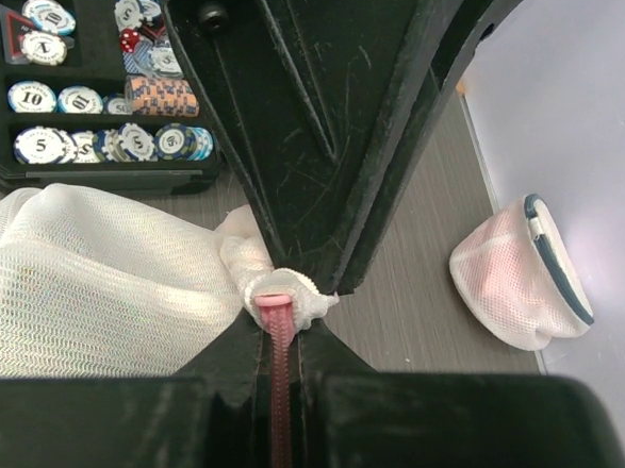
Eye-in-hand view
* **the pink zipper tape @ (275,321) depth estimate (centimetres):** 11
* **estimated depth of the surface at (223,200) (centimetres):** 52
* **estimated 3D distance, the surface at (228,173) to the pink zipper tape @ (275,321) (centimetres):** 44
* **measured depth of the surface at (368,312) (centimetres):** 54
